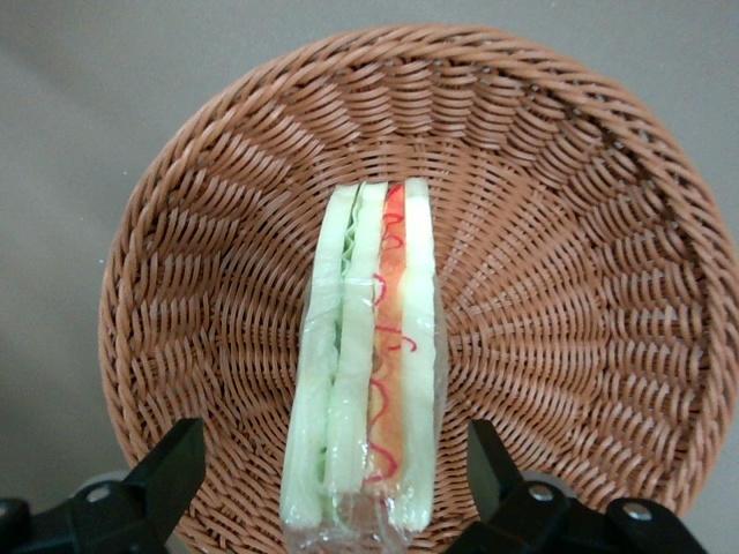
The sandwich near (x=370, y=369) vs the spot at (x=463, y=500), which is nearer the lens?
the sandwich near (x=370, y=369)
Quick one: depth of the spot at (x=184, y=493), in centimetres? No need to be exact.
13 centimetres
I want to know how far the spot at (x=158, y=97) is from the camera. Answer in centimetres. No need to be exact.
24 centimetres
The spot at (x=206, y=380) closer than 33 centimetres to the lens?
yes
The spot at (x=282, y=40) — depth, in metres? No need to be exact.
0.24 metres
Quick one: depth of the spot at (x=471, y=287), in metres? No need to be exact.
0.24 metres
